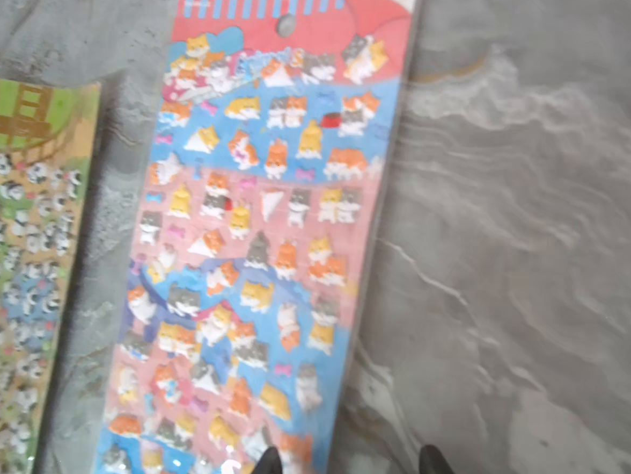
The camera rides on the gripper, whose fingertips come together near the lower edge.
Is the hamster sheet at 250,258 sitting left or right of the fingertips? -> left
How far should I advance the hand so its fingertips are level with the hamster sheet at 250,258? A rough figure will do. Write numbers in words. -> five centimetres
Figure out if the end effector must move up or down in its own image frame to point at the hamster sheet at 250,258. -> up
